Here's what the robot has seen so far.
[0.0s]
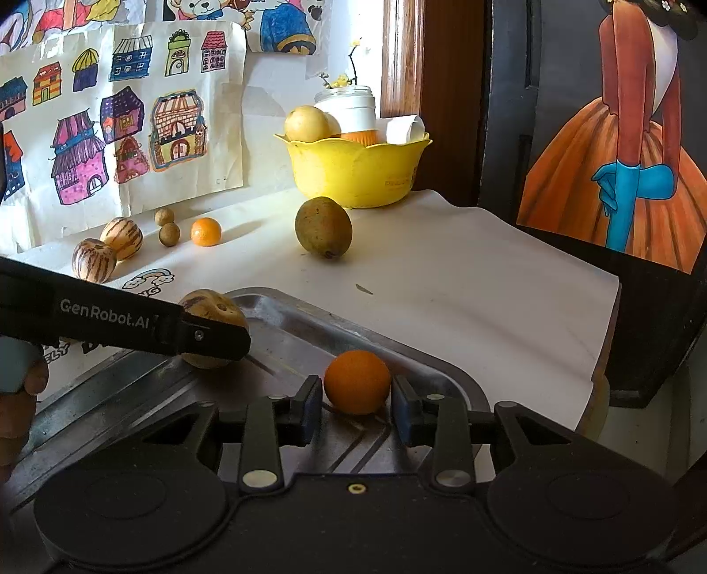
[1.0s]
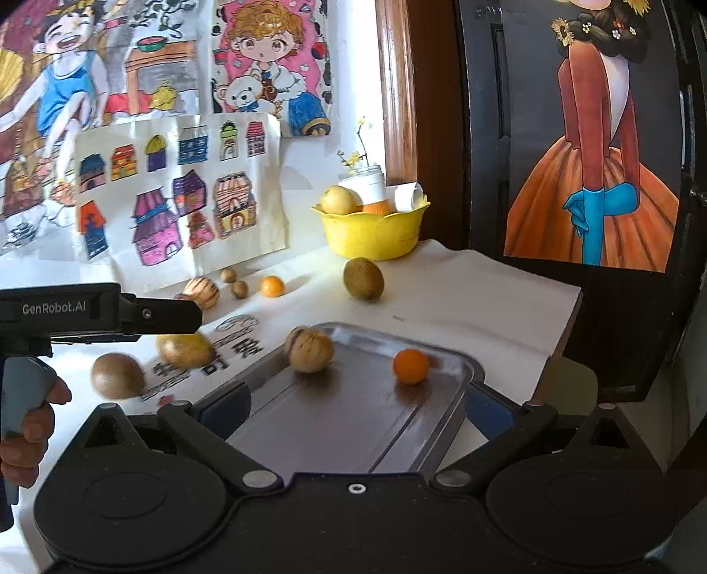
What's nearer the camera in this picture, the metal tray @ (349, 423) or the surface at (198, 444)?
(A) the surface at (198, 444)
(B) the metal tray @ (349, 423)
A
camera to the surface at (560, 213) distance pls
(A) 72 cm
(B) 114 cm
A
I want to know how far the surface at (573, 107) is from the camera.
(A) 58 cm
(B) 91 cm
A
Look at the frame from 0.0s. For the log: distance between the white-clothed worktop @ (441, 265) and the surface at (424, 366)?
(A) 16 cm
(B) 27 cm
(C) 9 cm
A
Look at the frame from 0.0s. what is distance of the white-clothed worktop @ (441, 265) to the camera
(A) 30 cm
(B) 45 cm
A
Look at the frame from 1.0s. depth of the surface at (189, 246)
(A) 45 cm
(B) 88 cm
A
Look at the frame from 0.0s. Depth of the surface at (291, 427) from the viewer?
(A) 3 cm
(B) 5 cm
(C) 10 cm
C
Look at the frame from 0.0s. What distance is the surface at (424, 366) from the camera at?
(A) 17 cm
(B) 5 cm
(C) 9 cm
A
